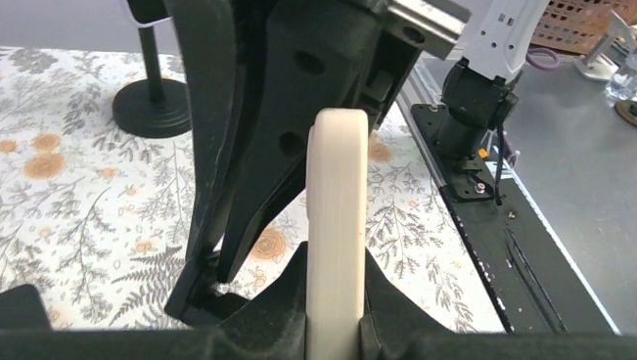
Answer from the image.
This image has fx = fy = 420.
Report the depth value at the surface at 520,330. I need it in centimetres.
It's roughly 42.2 centimetres from the lens.
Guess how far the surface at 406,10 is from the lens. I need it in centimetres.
That's 9.7 centimetres.
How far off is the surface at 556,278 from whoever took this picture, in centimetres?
Around 47.3 centimetres.
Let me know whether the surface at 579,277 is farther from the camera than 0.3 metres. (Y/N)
Y
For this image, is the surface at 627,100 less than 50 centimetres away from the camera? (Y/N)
N
